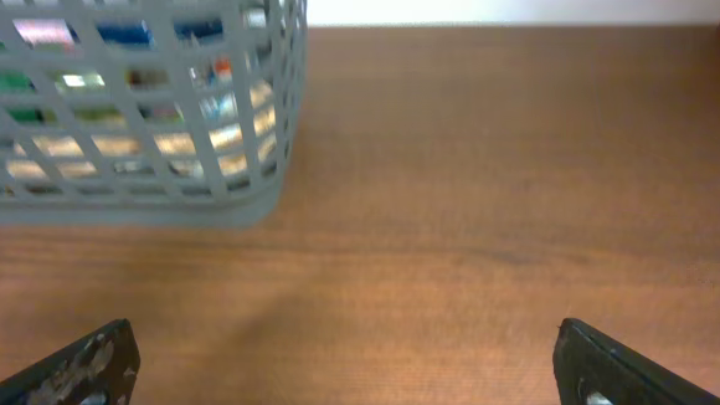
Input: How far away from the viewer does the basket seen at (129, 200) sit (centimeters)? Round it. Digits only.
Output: 29
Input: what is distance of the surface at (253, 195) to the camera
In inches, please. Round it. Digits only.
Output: 12
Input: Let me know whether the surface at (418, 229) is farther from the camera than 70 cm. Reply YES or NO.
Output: NO
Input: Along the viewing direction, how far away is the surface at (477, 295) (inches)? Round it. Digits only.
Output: 11
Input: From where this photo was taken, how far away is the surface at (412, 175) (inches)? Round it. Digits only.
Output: 14
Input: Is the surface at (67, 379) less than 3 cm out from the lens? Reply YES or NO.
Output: NO
